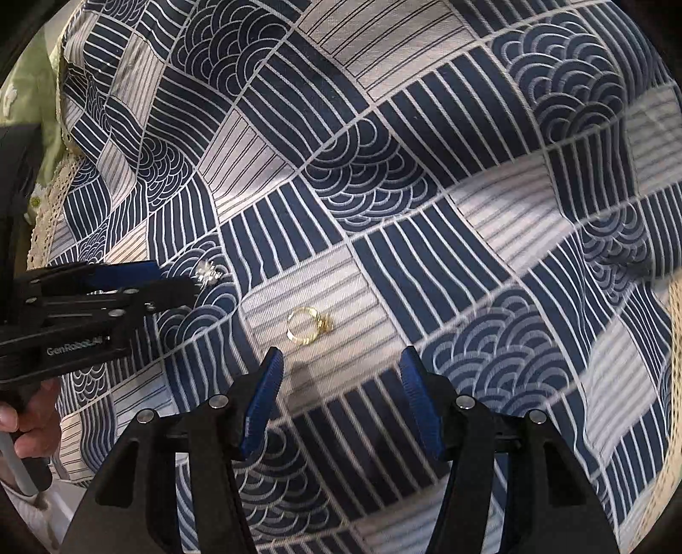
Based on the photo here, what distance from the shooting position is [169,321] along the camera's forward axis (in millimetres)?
157

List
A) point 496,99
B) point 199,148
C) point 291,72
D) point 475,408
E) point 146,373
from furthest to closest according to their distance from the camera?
point 199,148
point 146,373
point 291,72
point 496,99
point 475,408

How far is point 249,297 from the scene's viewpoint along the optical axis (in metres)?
0.154

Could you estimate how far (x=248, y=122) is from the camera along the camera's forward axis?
155 millimetres

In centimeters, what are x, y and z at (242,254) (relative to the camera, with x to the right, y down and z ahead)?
(-6.5, -2.0, 16.7)

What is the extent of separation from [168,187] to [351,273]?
20.7 cm

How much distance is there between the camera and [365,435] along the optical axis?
0.118 meters

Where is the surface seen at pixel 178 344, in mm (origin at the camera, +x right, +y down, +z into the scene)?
(-107, 41, 149)

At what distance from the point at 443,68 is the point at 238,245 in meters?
0.169

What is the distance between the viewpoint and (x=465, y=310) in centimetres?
13.2

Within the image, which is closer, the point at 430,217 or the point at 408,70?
the point at 408,70

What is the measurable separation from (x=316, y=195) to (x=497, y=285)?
0.430 feet

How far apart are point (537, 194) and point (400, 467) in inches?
7.29

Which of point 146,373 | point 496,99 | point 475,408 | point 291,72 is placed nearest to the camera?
point 475,408

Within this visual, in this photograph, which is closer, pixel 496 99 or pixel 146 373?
pixel 496 99

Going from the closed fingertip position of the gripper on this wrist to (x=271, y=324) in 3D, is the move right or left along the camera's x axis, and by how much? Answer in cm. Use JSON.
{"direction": "left", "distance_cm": 4.0}

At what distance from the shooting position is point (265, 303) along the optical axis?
0.495ft

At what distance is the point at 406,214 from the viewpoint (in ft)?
0.526

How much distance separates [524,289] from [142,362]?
0.847 ft

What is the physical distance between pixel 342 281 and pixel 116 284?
0.521ft

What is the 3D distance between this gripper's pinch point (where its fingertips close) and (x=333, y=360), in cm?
0.8

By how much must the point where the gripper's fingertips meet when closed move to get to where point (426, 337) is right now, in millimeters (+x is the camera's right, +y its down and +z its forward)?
(45, -8, 3)

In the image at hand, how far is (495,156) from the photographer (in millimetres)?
121

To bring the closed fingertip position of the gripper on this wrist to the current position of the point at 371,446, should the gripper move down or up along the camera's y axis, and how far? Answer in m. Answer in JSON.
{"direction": "down", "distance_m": 0.047}

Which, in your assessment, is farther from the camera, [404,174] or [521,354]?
[404,174]

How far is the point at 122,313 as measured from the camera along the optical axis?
0.079 m

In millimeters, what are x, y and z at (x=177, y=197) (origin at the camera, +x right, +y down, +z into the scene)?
(-153, -82, 205)
